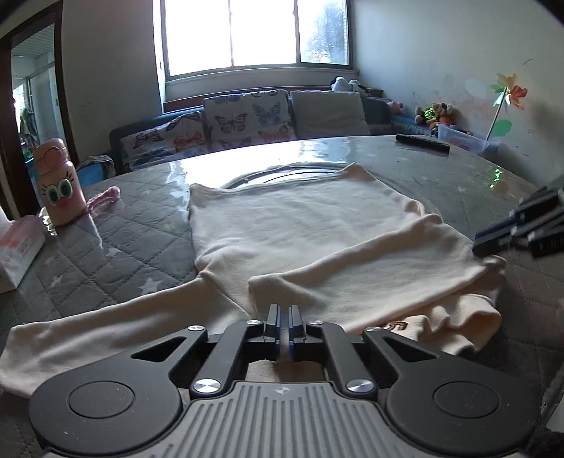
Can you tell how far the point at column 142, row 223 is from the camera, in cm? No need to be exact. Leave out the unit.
32
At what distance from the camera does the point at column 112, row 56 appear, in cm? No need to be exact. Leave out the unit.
122
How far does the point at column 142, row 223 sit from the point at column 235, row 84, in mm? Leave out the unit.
2463
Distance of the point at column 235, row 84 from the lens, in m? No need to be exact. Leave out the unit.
2.19
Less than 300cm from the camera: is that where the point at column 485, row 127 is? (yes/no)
yes
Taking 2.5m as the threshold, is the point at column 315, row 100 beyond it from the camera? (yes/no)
no
